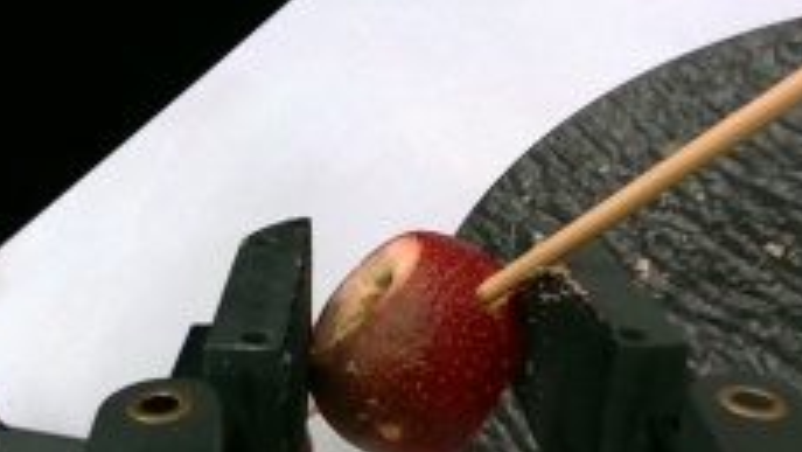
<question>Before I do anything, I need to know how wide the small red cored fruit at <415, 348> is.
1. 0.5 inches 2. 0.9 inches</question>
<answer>2. 0.9 inches</answer>
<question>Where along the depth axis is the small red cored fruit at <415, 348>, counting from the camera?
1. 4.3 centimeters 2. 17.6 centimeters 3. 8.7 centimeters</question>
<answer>3. 8.7 centimeters</answer>
